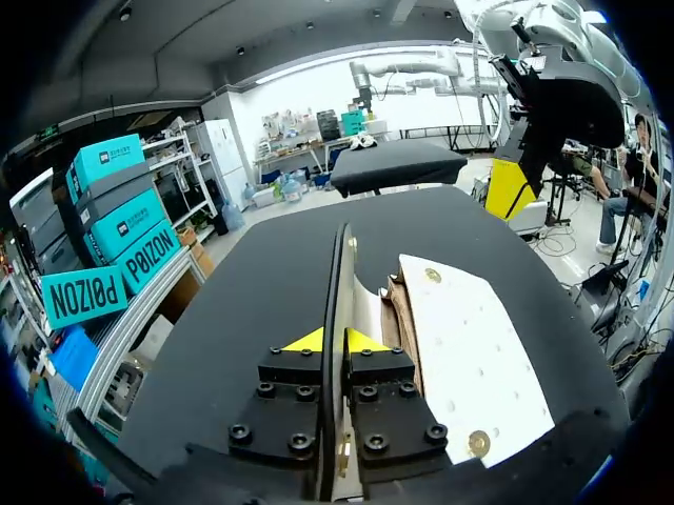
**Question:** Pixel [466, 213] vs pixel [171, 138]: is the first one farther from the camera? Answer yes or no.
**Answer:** No

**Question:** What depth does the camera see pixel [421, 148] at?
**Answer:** 4.2 ft

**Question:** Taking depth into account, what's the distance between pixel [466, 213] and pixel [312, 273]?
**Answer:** 1.2 ft

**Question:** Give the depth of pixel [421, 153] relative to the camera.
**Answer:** 3.8 ft

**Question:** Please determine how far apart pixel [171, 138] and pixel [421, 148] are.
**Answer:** 11.1 ft

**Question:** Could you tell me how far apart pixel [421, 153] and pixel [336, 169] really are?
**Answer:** 1.7 ft

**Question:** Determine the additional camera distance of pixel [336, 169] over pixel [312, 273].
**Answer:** 2.6 ft

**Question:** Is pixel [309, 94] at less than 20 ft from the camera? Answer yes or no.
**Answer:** Yes

